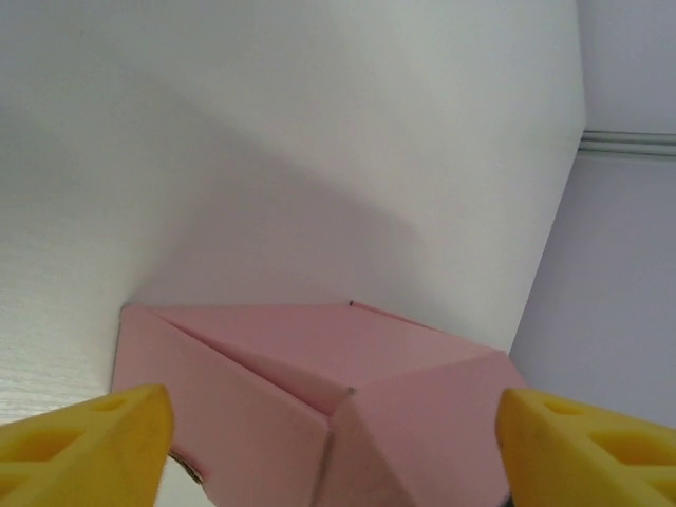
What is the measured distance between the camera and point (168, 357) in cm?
14.3

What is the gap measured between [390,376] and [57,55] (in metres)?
0.14

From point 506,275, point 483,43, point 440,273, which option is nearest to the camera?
point 483,43

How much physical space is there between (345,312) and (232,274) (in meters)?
0.08

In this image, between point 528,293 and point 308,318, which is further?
point 528,293

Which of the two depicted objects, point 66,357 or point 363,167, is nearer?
point 66,357

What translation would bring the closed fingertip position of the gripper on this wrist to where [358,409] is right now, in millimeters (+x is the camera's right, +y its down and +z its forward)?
(5, 7, 18)

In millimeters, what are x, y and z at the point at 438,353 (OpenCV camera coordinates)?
(45, 43, 178)

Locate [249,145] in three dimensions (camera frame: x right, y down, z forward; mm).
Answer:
(-37, -48, 182)

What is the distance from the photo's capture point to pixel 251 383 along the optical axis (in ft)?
0.41

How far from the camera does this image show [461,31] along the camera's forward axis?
30.2cm

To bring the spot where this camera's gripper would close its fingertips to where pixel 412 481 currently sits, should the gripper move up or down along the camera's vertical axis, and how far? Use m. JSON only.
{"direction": "down", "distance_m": 0.023}

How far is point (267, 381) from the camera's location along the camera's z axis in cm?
12.6

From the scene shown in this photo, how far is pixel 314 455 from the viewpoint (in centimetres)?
11.3

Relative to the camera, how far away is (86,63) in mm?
126

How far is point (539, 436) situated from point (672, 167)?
843 mm

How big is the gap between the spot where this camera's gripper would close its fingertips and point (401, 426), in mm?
33

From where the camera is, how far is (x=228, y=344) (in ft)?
0.45

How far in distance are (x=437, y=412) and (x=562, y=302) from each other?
69.0cm

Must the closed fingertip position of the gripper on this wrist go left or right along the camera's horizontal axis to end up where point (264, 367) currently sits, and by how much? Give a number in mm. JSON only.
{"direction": "left", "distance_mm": 24}

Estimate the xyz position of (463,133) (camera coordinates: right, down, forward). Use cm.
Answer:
(10.9, -10.2, 35.0)

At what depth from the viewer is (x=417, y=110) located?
28.4 centimetres

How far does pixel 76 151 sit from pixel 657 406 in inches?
30.72

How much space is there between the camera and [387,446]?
10.7 centimetres

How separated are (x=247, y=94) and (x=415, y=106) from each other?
0.14 metres

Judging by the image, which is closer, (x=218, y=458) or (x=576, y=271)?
(x=218, y=458)

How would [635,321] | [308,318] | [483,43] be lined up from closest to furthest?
[308,318]
[483,43]
[635,321]
